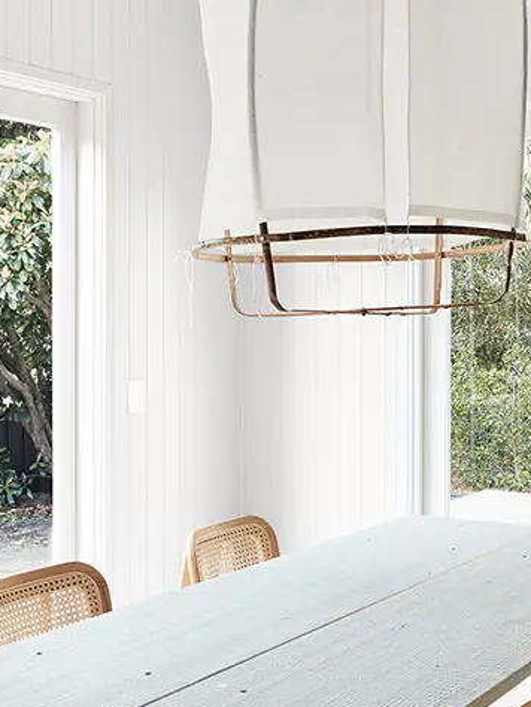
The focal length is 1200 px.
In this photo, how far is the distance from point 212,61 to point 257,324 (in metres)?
2.71

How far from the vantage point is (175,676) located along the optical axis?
1.90 meters

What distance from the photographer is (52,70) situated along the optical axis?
378 centimetres

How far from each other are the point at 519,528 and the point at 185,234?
1.82 metres

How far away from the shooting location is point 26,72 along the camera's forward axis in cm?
368

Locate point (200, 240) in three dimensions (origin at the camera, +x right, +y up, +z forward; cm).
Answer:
(-11, 20, 209)

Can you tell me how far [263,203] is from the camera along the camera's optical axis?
1.82 meters

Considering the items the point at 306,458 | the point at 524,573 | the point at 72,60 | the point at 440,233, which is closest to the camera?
the point at 440,233

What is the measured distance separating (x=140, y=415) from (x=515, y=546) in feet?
5.42

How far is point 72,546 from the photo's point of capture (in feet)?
13.3

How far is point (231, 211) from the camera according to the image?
1.96m

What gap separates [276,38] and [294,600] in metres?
1.12

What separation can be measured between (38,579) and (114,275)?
1.75m

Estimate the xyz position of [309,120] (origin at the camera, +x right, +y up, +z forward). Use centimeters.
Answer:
(7, 35, 181)

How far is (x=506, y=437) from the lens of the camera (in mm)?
4337

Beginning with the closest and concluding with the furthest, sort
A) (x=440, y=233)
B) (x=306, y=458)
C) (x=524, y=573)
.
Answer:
(x=440, y=233) → (x=524, y=573) → (x=306, y=458)

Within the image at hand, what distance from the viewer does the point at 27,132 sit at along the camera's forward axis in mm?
3884

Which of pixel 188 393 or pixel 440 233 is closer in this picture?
pixel 440 233

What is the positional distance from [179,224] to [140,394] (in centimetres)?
66

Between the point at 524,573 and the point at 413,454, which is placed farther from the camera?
the point at 413,454

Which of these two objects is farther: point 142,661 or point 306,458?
point 306,458

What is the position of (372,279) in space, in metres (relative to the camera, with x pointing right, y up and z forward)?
(0.40, 0.28, 4.47)

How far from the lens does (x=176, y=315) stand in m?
4.37
